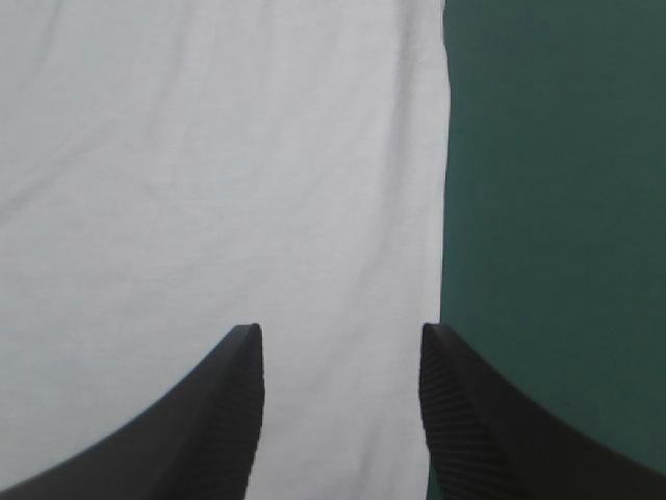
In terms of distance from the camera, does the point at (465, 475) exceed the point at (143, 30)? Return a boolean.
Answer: False
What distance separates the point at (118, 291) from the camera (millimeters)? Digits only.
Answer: 267
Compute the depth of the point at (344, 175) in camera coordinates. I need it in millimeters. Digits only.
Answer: 288
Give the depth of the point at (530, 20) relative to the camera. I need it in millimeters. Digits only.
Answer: 325
